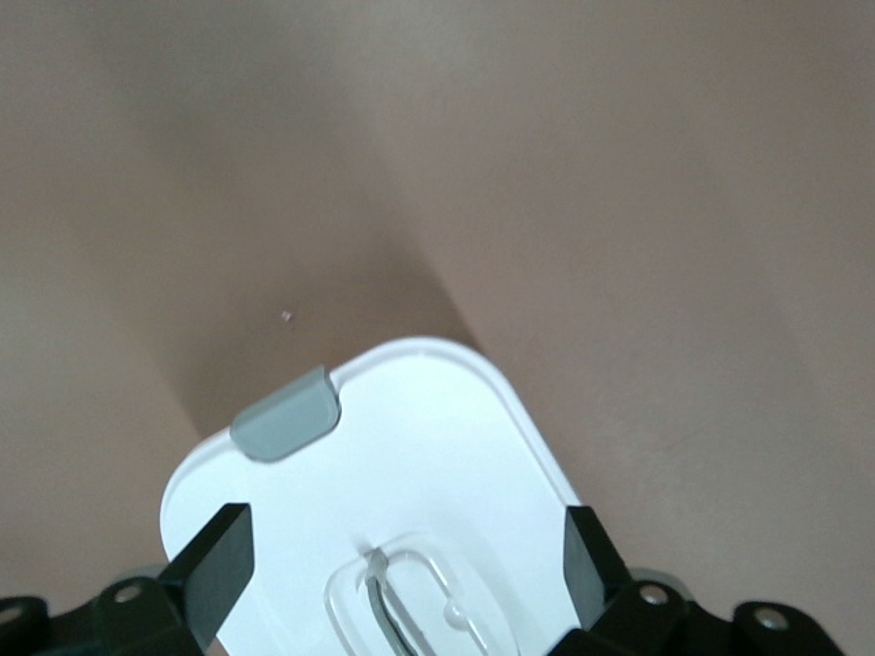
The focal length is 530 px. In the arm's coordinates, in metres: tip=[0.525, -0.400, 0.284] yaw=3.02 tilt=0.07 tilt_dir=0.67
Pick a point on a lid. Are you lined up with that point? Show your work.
Lid: pixel (412, 438)
Where the gripper would land: (435, 412)
Gap right in the picture ≈ -0.014 m
Gap up in the picture ≈ -0.015 m
Picture right, in the arm's axes = (cos(yaw), sin(yaw)) = (cos(3.02), sin(3.02)) = (-0.993, 0.121)
Picture up, in the arm's axes = (-sin(yaw), cos(yaw)) = (-0.121, -0.993)
Move = gap right · picture right + gap up · picture up = -0.014 · (-0.993, 0.121) + (-0.015) · (-0.121, -0.993) = (0.016, 0.013) m
Goal = tip + move = (0.525, -0.400) + (0.016, 0.013) = (0.541, -0.387) m
Distance to move = √(0.016² + 0.013²) = 0.021 m
Lined up (within 0.02 m)? 0.021 ≥ 0.02, so no
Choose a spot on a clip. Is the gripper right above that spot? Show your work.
Clip: pixel (285, 414)
Where the gripper would land: (435, 412)
Gap right in the picture ≈ -0.084 m
Gap up in the picture ≈ 0.001 m
Picture right, in the arm's axes = (cos(yaw), sin(yaw)) = (cos(3.02), sin(3.02)) = (-0.993, 0.121)
Picture up, in the arm's axes = (-sin(yaw), cos(yaw)) = (-0.121, -0.993)
Move = gap right · picture right + gap up · picture up = -0.084 · (-0.993, 0.121) + 0.001 · (-0.121, -0.993) = (0.083, -0.011) m
Goal = tip + move = (0.525, -0.400) + (0.083, -0.011) = (0.608, -0.411) m
Distance to move = √(0.083² + (-0.011)²) = 0.084 m
Lined up (within 0.02 m)? 0.084 ≥ 0.02, so no
